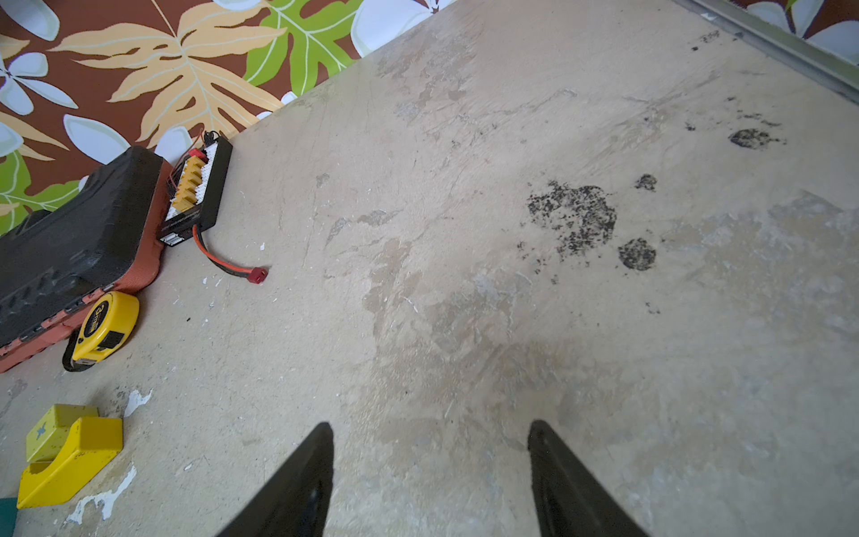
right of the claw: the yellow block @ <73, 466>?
No

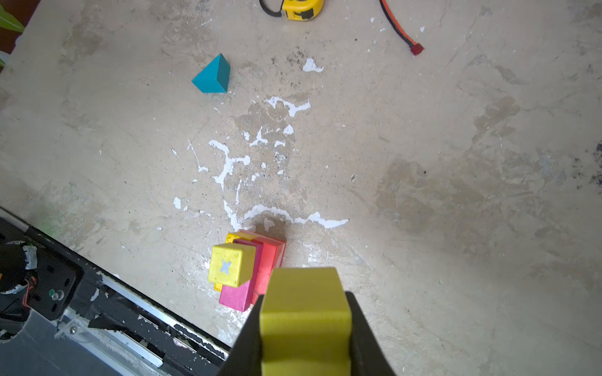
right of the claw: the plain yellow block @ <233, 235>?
No

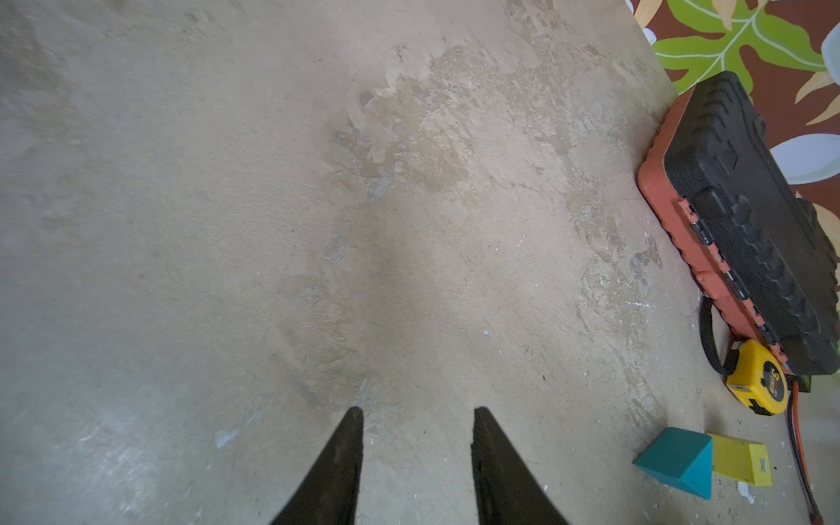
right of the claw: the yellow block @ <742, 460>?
Yes

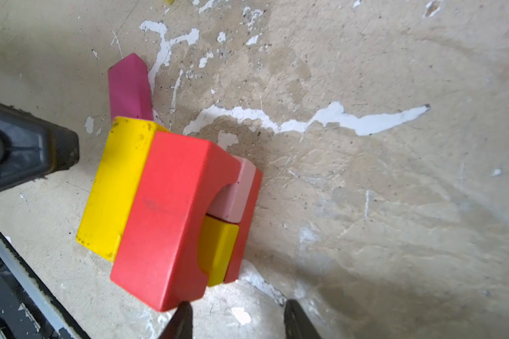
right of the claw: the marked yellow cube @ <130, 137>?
No

